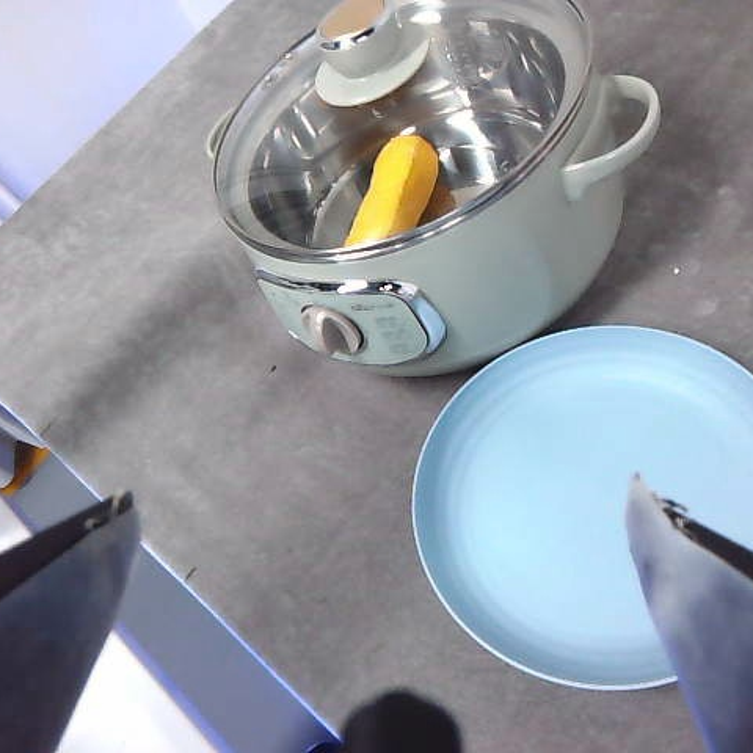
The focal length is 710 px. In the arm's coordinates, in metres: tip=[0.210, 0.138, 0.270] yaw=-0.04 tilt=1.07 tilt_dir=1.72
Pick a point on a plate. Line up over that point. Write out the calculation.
Plate: pixel (531, 455)
Spot straight below the gripper: below the image
Error right in the image ~ 0.006 m
Error up in the image ~ 0.153 m
Image right, in the arm's axes = (cos(yaw), sin(yaw)) = (cos(-0.04), sin(-0.04)) = (0.999, -0.040)
Image up, in the arm's axes = (-sin(yaw), cos(yaw)) = (0.040, 0.999)
Move = error right * image right + error up * image up = 0.006 * (0.999, -0.040) + 0.153 * (0.040, 0.999) = (0.012, 0.153) m
New position = tip + move = (0.210, 0.138) + (0.012, 0.153) = (0.222, 0.291) m
Distance to move = sqrt(0.012**2 + 0.153**2) = 0.153 m
Already lined up (within 0.02 m)? 0.153 >= 0.02, so no
